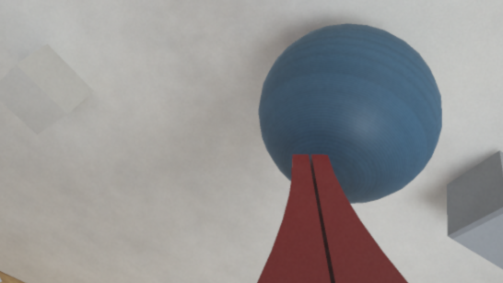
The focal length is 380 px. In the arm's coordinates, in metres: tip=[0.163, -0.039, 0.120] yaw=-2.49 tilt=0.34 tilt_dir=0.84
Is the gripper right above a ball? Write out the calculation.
Ball: at (353, 108)
Where the gripper would land: (329, 103)
Gap right in the image ~ 0.007 m
Gap up in the image ~ 0.000 m
Image right, in the arm's axes = (cos(yaw), sin(yaw)) = (cos(-2.49), sin(-2.49)) = (-0.795, -0.606)
Image up, in the arm's axes = (-sin(yaw), cos(yaw)) = (0.606, -0.795)
Move = gap right * image right + gap up * image up = 0.007 * (-0.795, -0.606) + 0.000 * (0.606, -0.795) = (-0.006, -0.004) m
Target = tip + move = (0.163, -0.039) + (-0.006, -0.004) = (0.157, -0.043) m
Length of the move = sqrt((-0.006)**2 + (-0.004)**2) = 0.007 m
Lined up (within 0.02 m)? 0.007 < 0.02, so yes
